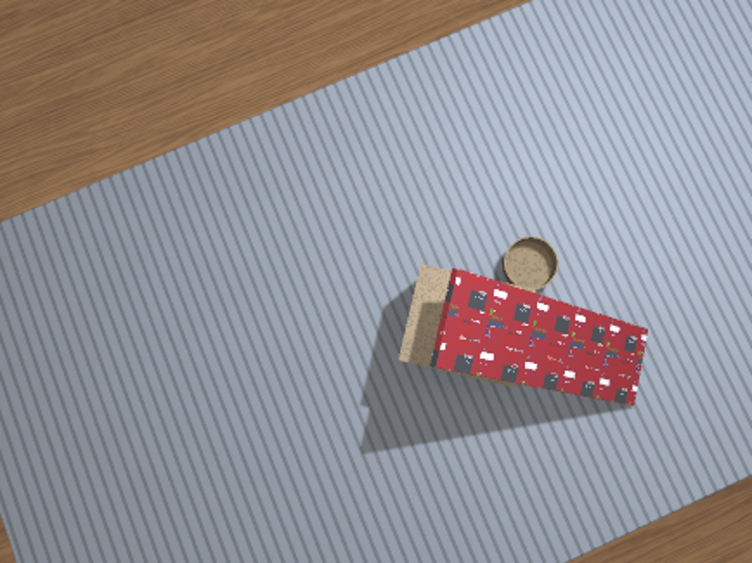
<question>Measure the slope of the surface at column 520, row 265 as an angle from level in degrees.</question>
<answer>0</answer>
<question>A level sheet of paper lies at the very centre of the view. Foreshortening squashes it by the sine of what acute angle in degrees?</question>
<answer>83</answer>
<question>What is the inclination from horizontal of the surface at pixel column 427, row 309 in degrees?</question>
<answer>0</answer>
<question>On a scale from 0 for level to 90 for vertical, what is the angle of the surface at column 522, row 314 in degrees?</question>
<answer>38</answer>
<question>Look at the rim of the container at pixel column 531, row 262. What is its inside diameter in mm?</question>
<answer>51</answer>
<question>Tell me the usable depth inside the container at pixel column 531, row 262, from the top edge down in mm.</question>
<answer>25</answer>
